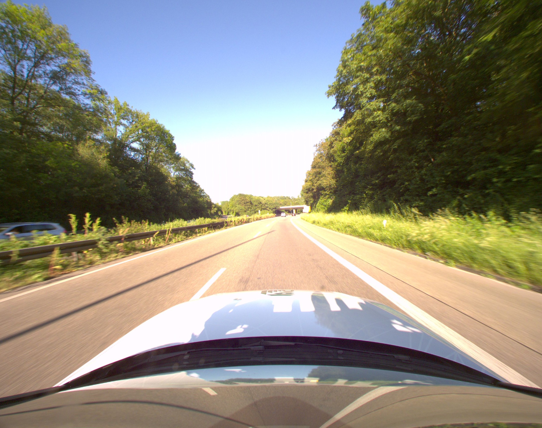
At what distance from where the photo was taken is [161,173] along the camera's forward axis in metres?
51.0

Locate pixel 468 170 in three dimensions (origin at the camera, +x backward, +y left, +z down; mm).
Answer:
(-10005, -9544, -2039)

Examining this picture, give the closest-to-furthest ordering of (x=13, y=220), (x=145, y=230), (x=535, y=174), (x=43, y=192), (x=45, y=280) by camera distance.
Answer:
1. (x=45, y=280)
2. (x=535, y=174)
3. (x=145, y=230)
4. (x=13, y=220)
5. (x=43, y=192)

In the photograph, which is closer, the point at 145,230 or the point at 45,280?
the point at 45,280

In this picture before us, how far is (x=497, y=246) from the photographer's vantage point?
4.95 meters

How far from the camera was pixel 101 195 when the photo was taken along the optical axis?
24277mm

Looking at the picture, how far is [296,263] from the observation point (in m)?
6.19

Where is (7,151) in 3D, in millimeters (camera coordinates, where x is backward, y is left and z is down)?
(-16623, 21947, -4956)

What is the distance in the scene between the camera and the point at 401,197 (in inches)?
630

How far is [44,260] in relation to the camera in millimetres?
6011

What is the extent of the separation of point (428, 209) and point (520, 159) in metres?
5.20

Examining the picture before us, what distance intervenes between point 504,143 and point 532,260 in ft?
21.5

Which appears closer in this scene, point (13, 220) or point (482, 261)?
point (482, 261)

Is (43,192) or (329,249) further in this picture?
(43,192)

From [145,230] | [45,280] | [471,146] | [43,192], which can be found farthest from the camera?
[43,192]

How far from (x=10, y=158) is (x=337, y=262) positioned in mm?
28870

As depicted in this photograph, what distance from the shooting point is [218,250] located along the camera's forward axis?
8.81m

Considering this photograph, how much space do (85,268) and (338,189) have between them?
3111cm

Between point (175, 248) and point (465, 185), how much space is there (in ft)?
50.1

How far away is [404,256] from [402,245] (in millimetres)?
1499

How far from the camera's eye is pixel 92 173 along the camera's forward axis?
23561mm

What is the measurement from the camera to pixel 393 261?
6.32 m

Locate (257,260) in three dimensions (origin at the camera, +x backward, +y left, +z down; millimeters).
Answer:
(-6848, 571, 1575)
